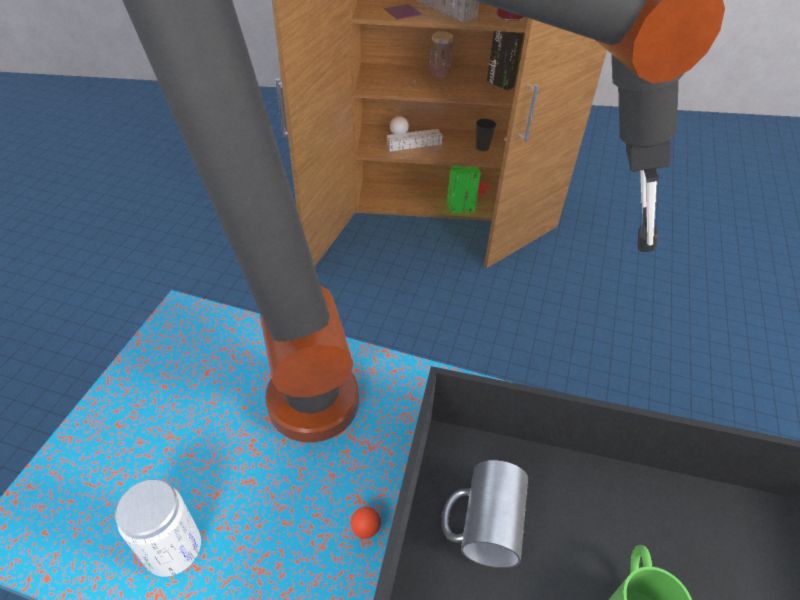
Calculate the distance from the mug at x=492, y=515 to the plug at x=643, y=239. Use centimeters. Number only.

44

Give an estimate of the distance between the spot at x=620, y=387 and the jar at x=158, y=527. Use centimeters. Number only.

139

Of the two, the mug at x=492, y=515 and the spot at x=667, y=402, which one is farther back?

spot at x=667, y=402

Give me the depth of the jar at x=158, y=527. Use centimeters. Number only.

66

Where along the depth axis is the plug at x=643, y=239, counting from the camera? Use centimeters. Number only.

86

